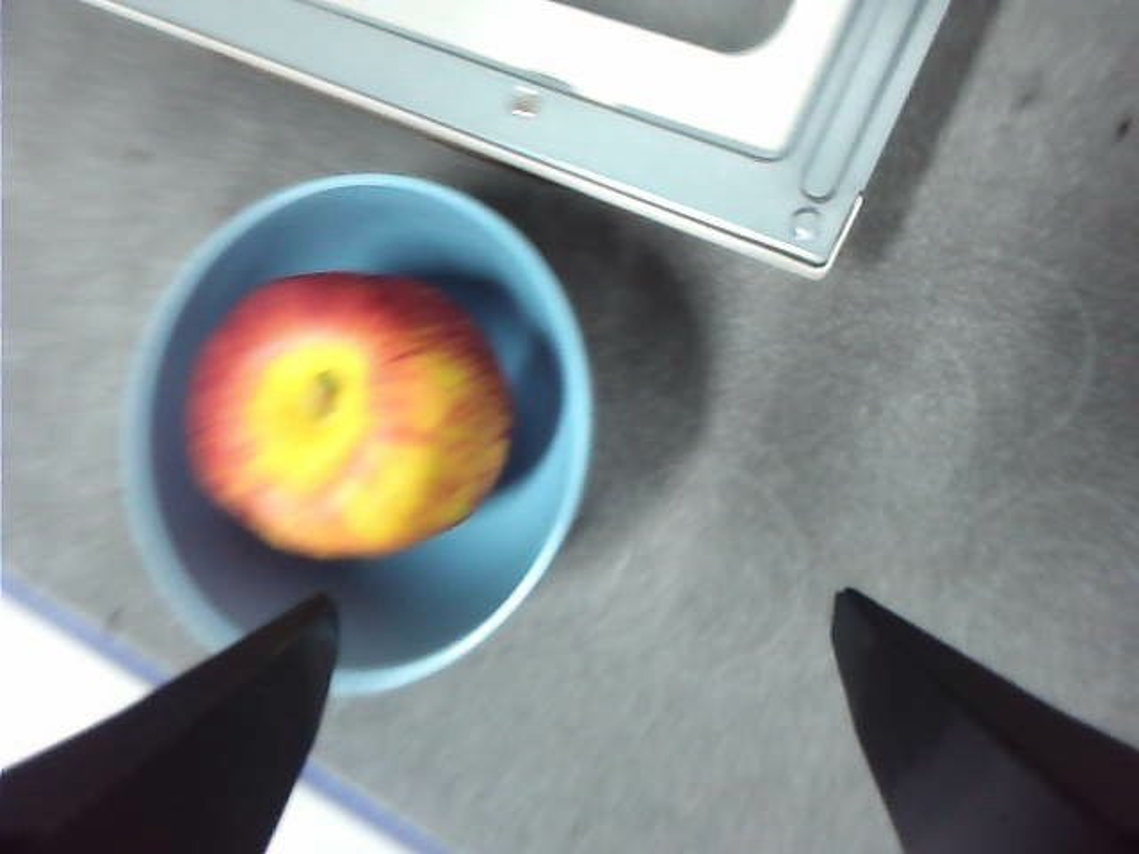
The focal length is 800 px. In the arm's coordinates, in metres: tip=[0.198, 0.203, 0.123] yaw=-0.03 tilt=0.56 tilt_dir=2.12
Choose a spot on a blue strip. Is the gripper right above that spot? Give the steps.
Blue strip: at (22, 591)
Going straight down, the gripper lands at: (704, 566)
Offset right in the image ≈ -0.239 m
Offset up in the image ≈ -0.018 m
Image right, in the arm's axes = (cos(yaw), sin(yaw)) = (cos(-0.03), sin(-0.03)) = (1.000, -0.030)
Image up, in the arm's axes = (-sin(yaw), cos(yaw)) = (0.030, 1.000)
Move = offset right × image right + offset up × image up = -0.239 × (1.000, -0.030) + (-0.018) × (0.030, 1.000) = (-0.240, -0.011) m
Goal = tip + move = (0.198, 0.203) + (-0.240, -0.011) = (-0.042, 0.192) m
Length of the move = √((-0.240)² + (-0.011)²) = 0.240 m
Lined up (within 0.02 m)? 0.240 ≥ 0.02, so no
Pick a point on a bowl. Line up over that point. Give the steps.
Bowl: at (424, 604)
Going straight down, the gripper lands at: (704, 566)
Offset right in the image ≈ -0.065 m
Offset up in the image ≈ -0.009 m
Image right, in the arm's axes = (cos(yaw), sin(yaw)) = (cos(-0.03), sin(-0.03)) = (1.000, -0.030)
Image up, in the arm's axes = (-sin(yaw), cos(yaw)) = (0.030, 1.000)
Move = offset right × image right + offset up × image up = -0.065 × (1.000, -0.030) + (-0.009) × (0.030, 1.000) = (-0.065, -0.007) m
Goal = tip + move = (0.198, 0.203) + (-0.065, -0.007) = (0.133, 0.196) m
Length of the move = √((-0.065)² + (-0.007)²) = 0.065 m
Lined up to begin with (within 0.02 m)? 0.065 ≥ 0.02, so no
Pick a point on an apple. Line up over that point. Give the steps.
Apple: at (349, 413)
Going straight down, the gripper lands at: (704, 566)
Offset right in the image ≈ -0.068 m
Offset up in the image ≈ 0.036 m
Image right, in the arm's axes = (cos(yaw), sin(yaw)) = (cos(-0.03), sin(-0.03)) = (1.000, -0.030)
Image up, in the arm's axes = (-sin(yaw), cos(yaw)) = (0.030, 1.000)
Move = offset right × image right + offset up × image up = -0.068 × (1.000, -0.030) + 0.036 × (0.030, 1.000) = (-0.067, 0.038) m
Goal = tip + move = (0.198, 0.203) + (-0.067, 0.038) = (0.131, 0.241) m
Length of the move = √((-0.067)² + 0.038²) = 0.077 m
Lined up to begin with (within 0.02 m)? 0.077 ≥ 0.02, so no
